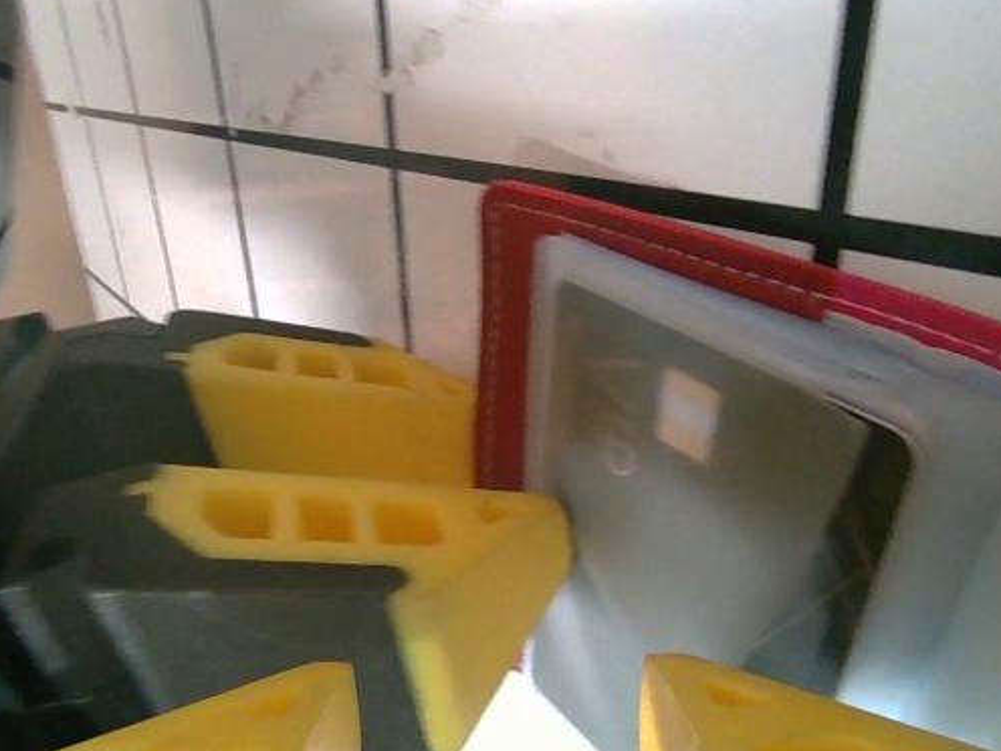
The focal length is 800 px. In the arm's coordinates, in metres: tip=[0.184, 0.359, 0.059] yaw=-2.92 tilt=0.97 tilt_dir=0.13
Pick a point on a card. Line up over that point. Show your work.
Card: pixel (703, 459)
Going straight down, the gripper lands at: (692, 599)
Error right in the image ≈ 0.000 m
Error up in the image ≈ 0.022 m
Image right, in the arm's axes = (cos(yaw), sin(yaw)) = (cos(-2.92), sin(-2.92)) = (-0.976, -0.220)
Image up, in the arm's axes = (-sin(yaw), cos(yaw)) = (0.220, -0.976)
Move = error right · image right + error up · image up = 0.000 · (-0.976, -0.220) + 0.022 · (0.220, -0.976) = (0.005, -0.021) m
Goal = tip + move = (0.184, 0.359) + (0.005, -0.021) = (0.189, 0.338) m
Distance to move = √(0.005² + (-0.021)²) = 0.022 m
Lined up to begin with (within 0.02 m)? 0.022 ≥ 0.02, so no
